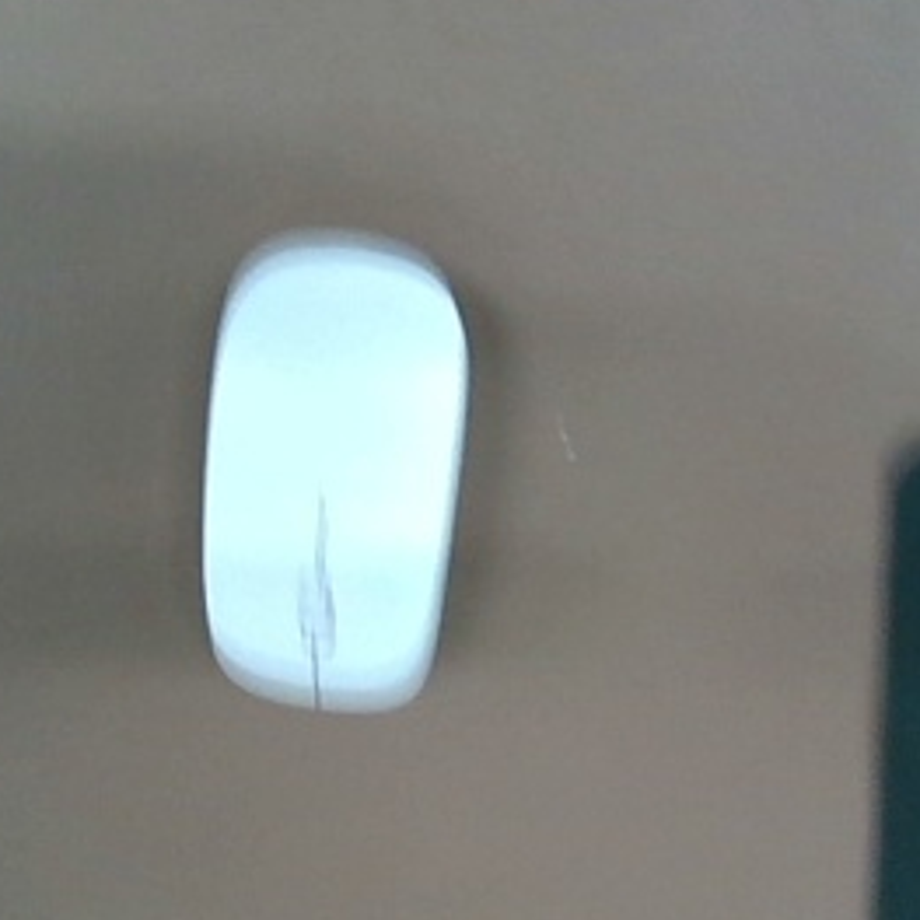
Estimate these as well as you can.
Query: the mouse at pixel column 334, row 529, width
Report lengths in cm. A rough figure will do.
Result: 6cm
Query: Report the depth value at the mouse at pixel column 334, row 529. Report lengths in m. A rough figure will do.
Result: 0.33m
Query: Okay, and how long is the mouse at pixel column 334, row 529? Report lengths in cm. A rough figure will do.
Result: 12cm
